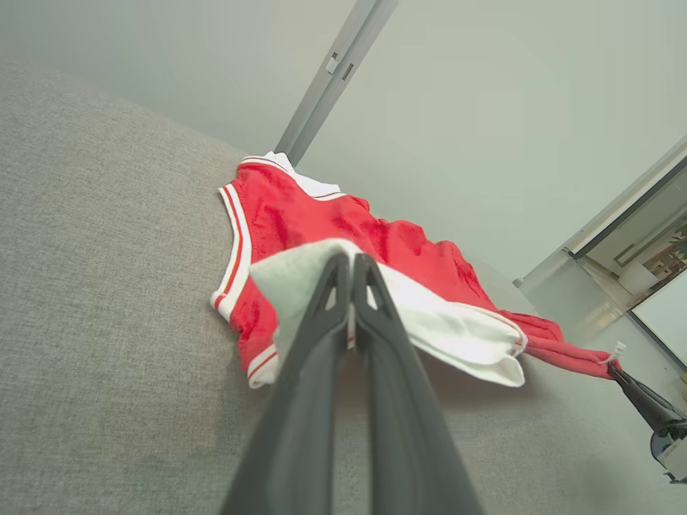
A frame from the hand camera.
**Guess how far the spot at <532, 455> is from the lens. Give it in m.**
0.342m

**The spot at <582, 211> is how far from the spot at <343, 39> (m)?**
0.950m

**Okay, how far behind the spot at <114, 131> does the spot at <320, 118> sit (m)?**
0.443m

